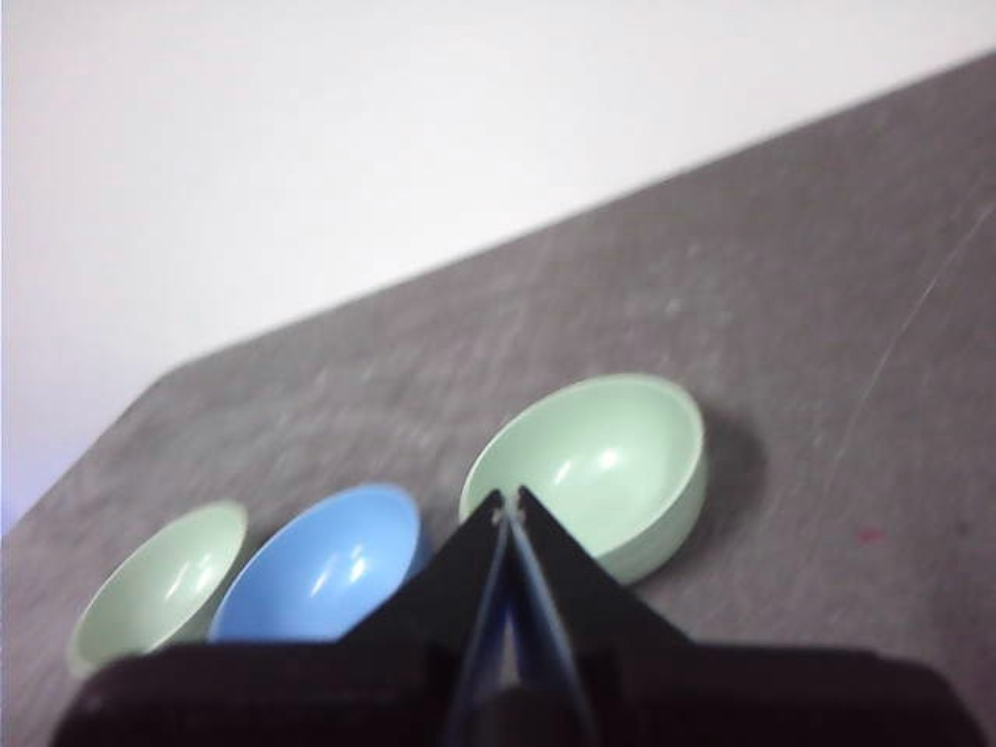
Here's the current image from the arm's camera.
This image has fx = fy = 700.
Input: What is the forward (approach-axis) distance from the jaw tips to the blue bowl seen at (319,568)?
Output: 26.5 cm
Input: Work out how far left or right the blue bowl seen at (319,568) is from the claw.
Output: Left: 12.3 cm
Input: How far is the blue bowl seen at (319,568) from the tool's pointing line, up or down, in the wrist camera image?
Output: Down: 21.3 cm
